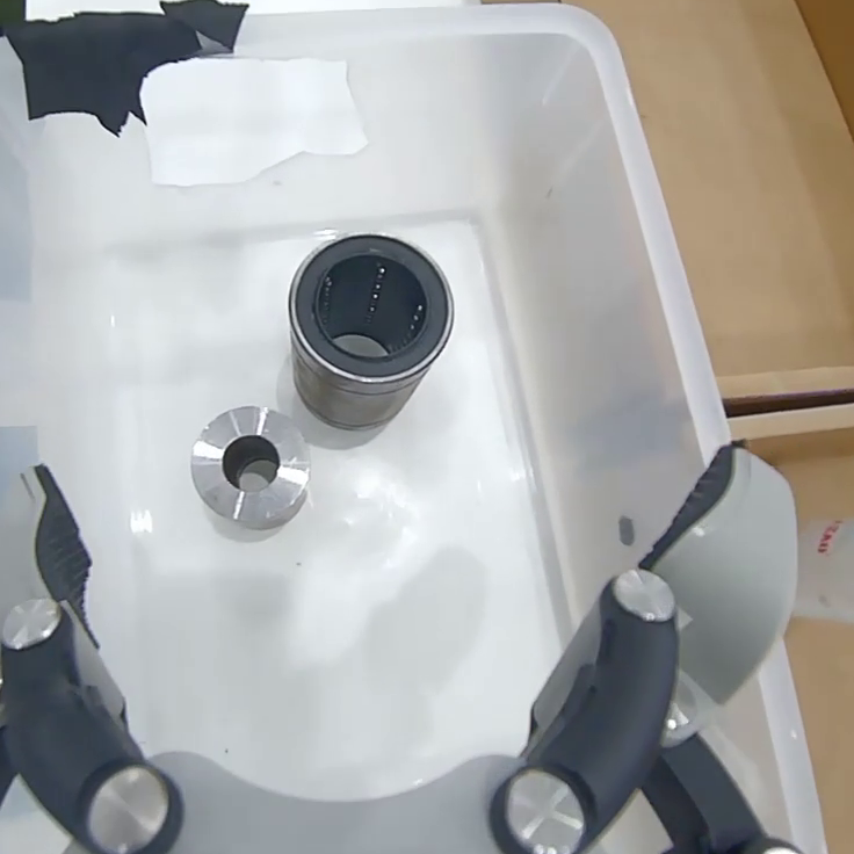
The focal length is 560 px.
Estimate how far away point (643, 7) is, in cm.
29.0
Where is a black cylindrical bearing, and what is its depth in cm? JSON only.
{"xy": [370, 327], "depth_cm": 23.0}
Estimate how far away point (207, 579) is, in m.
0.219
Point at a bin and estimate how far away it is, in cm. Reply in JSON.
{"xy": [287, 23], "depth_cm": 15.7}
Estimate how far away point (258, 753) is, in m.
0.208
